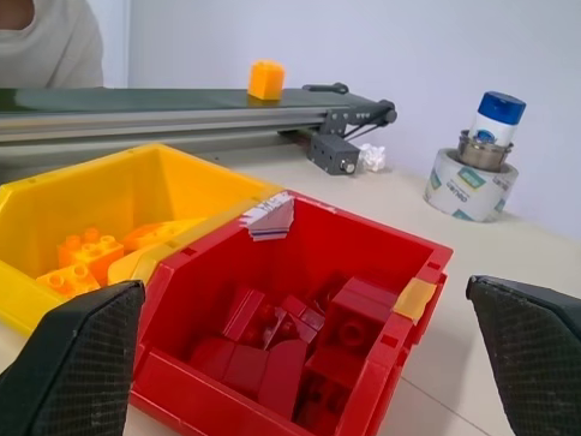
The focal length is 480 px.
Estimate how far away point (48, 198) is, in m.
0.278
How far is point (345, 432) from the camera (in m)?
0.175
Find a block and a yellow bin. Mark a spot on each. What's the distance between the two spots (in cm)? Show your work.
Block: at (265, 83), depth ≈ 61.5 cm
Yellow bin: at (117, 193), depth ≈ 33.2 cm
Gap in the image plane ≈ 21.5 cm
Depth gap = 61.5 − 33.2 = 28.3 cm
Total distance = √(gap in the image plane² + depth gap²) = √(21.5² + 28.3²) = 35.5 cm
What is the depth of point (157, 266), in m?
0.219
